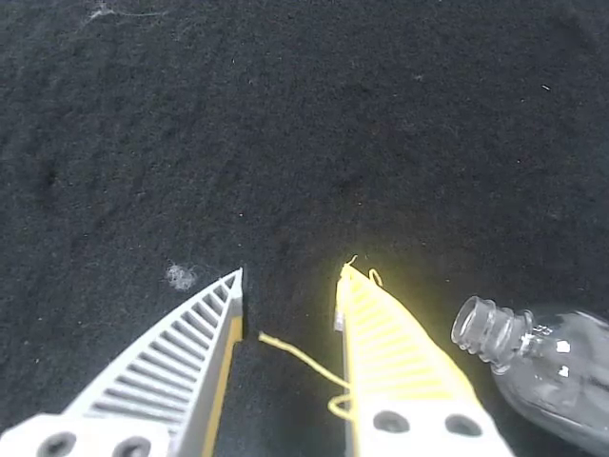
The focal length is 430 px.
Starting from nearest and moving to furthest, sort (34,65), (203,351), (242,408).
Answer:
(203,351) → (242,408) → (34,65)

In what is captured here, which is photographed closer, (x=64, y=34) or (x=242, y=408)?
(x=242, y=408)

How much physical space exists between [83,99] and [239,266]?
0.11 metres

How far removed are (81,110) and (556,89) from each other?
8.98 inches

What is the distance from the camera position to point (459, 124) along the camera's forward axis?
8.05 inches

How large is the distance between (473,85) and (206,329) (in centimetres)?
18.1

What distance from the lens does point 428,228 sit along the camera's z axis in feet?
0.60

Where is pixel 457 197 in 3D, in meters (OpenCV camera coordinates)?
(0.072, -0.011, 0.189)

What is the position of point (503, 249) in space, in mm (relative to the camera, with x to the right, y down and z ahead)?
(87, 11, 179)

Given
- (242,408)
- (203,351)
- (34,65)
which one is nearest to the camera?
(203,351)

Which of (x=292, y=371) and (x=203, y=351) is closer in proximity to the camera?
(x=203, y=351)

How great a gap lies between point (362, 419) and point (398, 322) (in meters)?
0.04

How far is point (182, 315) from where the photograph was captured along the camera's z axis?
0.361 feet

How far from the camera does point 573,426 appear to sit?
132 millimetres

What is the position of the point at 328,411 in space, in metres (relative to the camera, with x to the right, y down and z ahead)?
(0.013, 0.066, 0.152)

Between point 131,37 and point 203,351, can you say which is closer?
point 203,351

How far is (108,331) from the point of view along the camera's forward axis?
0.526 ft

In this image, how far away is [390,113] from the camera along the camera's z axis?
0.20 m

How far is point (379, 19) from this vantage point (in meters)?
0.23

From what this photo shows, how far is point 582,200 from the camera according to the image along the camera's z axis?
0.19m

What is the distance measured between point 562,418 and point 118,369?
0.13 metres

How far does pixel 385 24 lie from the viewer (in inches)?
9.01

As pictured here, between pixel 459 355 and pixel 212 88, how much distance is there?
0.16 metres
